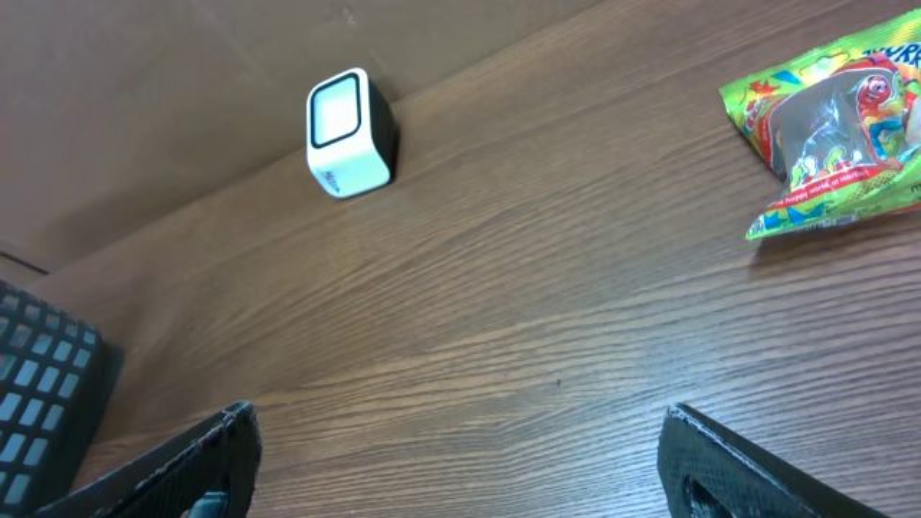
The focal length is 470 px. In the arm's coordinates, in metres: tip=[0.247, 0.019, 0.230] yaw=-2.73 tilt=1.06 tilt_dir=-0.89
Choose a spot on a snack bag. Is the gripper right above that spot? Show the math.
Snack bag: pixel (823, 110)
Going straight down, the gripper lands at: (629, 514)
Gap right in the picture ≈ 0.161 m
Gap up in the picture ≈ 0.207 m
Picture right, in the arm's axes = (cos(yaw), sin(yaw)) = (cos(-2.73), sin(-2.73)) = (-0.916, -0.400)
Picture up, in the arm's axes = (-sin(yaw), cos(yaw)) = (0.400, -0.916)
Move = gap right × picture right + gap up × picture up = 0.161 × (-0.916, -0.400) + 0.207 × (0.400, -0.916) = (-0.065, -0.254) m
Target = tip + move = (0.247, 0.019) + (-0.065, -0.254) = (0.182, -0.235) m
Length of the move = √((-0.065)² + (-0.254)²) = 0.262 m
Lined up (within 0.02 m)? 0.262 ≥ 0.02, so no
